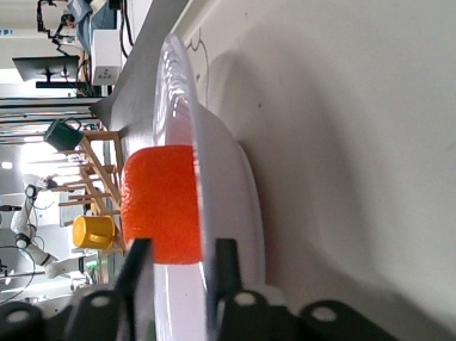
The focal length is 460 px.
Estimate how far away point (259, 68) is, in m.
0.22
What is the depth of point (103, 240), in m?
0.95
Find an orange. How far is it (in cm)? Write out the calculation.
Pixel: (159, 196)
Endpoints: (153, 146), (164, 263)
Size in pixels = √((164 − 153)² + (263 − 146)²) = 118 px
True size ≈ 6.0 cm
Distance from the camera = focal length × true size ÷ size in pixels = 460 × 6.0 ÷ 118 = 23.4 cm
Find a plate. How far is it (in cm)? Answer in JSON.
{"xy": [228, 202], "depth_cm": 17.5}
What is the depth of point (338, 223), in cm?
15.1
